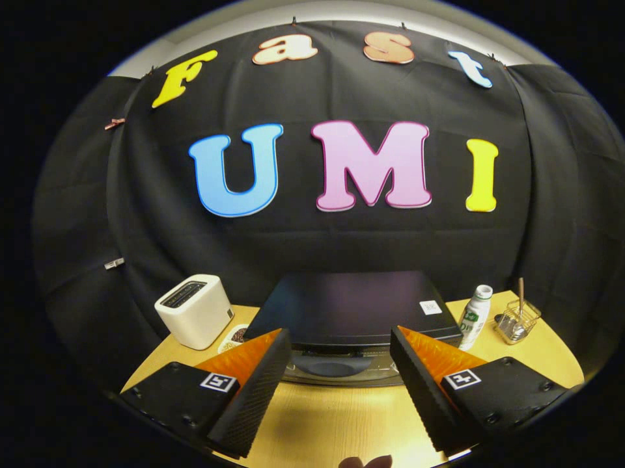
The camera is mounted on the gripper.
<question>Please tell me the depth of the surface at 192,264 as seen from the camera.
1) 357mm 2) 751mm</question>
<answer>2)</answer>
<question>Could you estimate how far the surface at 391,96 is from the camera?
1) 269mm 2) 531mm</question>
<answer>2)</answer>
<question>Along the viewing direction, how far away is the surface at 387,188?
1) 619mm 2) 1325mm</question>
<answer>1)</answer>
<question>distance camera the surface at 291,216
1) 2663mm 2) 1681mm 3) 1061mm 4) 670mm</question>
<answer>4)</answer>
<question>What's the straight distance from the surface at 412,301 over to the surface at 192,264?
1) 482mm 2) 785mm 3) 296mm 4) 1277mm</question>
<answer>2)</answer>
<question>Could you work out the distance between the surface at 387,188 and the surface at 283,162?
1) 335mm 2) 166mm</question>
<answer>1)</answer>
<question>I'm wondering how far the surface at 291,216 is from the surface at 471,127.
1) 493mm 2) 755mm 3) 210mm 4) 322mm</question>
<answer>2)</answer>
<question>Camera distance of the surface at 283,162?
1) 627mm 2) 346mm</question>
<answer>1)</answer>
